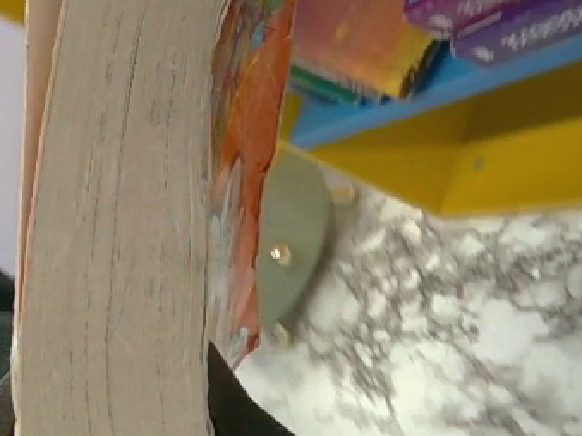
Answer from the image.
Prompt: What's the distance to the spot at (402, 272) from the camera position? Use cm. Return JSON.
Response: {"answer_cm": 62.4}

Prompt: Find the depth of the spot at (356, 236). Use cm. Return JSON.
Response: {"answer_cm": 72.3}

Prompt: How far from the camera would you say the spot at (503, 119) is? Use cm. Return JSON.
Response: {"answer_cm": 56.9}

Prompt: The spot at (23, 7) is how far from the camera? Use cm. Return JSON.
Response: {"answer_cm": 47.6}

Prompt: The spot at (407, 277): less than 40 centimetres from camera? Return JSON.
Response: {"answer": false}

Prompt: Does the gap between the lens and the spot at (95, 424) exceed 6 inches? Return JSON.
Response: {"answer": false}

